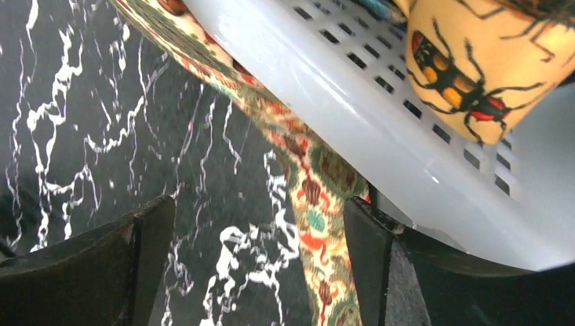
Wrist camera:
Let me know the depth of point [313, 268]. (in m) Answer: about 0.225 meters
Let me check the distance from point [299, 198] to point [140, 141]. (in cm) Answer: about 13.5 centimeters
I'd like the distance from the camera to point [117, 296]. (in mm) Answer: about 94 millimeters
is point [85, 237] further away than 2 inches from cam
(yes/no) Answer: yes
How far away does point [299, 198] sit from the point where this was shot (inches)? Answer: about 8.2 inches
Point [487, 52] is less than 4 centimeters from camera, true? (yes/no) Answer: no
